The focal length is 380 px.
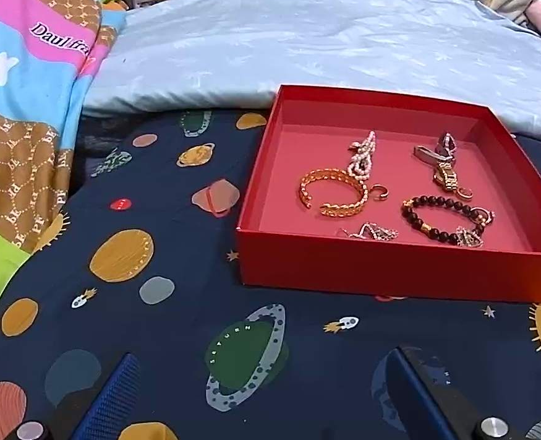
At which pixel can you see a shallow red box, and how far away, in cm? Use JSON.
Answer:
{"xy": [408, 267], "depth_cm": 21.9}

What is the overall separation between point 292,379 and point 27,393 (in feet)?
0.549

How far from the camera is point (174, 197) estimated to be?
1.089ft

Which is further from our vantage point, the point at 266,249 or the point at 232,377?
the point at 266,249

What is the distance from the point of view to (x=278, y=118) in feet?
1.241

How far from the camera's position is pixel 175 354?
0.697 feet

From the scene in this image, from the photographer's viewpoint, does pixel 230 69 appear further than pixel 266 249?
Yes

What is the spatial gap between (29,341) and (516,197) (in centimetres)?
42.1

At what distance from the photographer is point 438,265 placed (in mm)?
214

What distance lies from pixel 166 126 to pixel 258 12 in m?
0.496

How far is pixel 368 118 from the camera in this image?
1.330 ft

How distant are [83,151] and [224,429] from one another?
0.498 meters

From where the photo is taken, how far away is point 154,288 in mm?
251

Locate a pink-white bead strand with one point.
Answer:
(362, 156)

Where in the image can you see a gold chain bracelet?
(331, 196)

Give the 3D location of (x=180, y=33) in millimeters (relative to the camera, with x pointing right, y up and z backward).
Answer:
(-164, 353, -640)

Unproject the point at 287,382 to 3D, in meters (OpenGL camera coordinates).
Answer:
(0.010, -0.090, -0.198)

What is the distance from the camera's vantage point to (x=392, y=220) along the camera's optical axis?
298mm

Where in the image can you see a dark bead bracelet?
[436, 218]

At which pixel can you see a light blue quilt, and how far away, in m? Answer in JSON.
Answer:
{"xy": [322, 38], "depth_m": 0.591}

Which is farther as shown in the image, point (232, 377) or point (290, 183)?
point (290, 183)

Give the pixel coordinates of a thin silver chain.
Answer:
(374, 233)

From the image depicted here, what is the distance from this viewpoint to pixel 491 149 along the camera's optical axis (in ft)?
1.179
